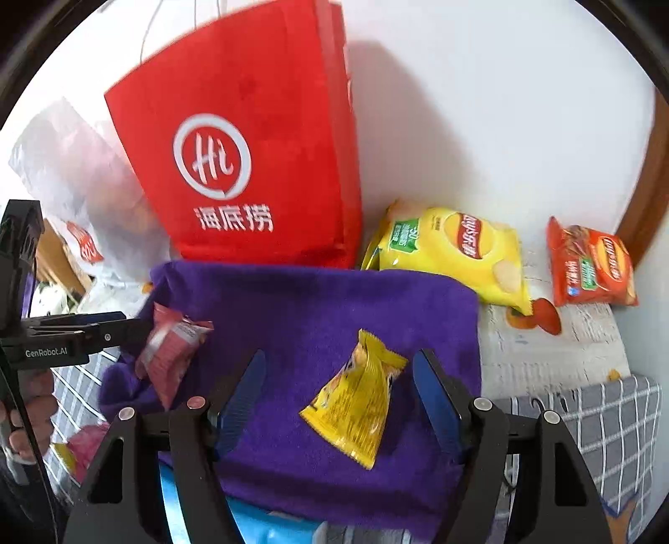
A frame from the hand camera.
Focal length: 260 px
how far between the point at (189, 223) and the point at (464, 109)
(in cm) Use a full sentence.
The real-world distance between the point at (189, 223) and the point at (464, 109) is approximately 32.6 cm.

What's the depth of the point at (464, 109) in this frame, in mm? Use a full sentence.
Seen from the camera, the point at (464, 109) lies at a depth of 205 mm.

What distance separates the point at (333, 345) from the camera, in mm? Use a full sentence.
The z-distance from the camera to the point at (333, 345) is 225 mm.

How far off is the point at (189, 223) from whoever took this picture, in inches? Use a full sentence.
The camera sees the point at (189, 223) at a depth of 9.7 in.

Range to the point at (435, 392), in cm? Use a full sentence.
The distance from the camera to the point at (435, 392) is 8.6 cm.

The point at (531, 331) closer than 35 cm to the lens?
yes

